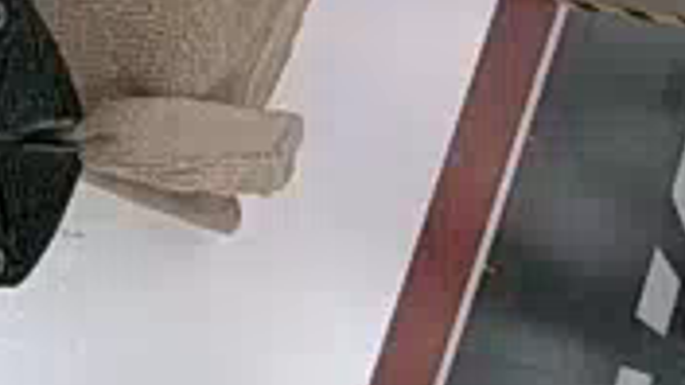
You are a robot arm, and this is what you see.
[request] The spot at [492, 33] or the spot at [227, 270], which one's closer?
(a) the spot at [227, 270]
(b) the spot at [492, 33]
[reply] (a)
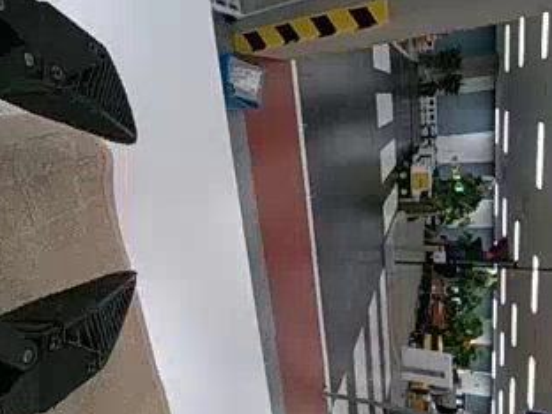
[request] The spot at [310, 377] or the spot at [379, 18], which one's closer?
(a) the spot at [379, 18]
(b) the spot at [310, 377]
[reply] (a)
